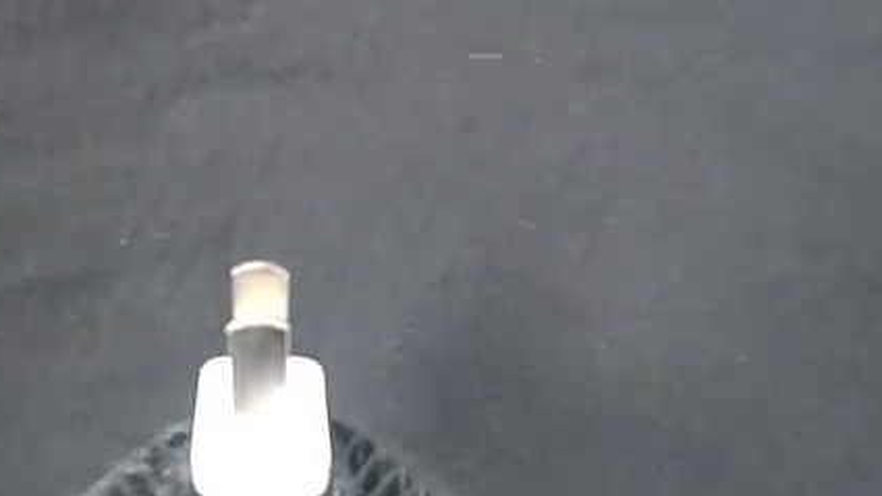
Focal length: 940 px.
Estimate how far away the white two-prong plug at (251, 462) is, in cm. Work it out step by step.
Physical size ~ 1.7 cm
Endpoints: (191, 462), (331, 462)
Size in pixels = 331 - 191 = 140 px
Distance = focal length * physical size / size in pixels = 940 * 1.7 / 140 = 11.4 cm
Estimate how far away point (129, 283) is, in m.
0.17
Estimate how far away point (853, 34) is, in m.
0.18
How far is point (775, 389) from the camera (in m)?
0.18
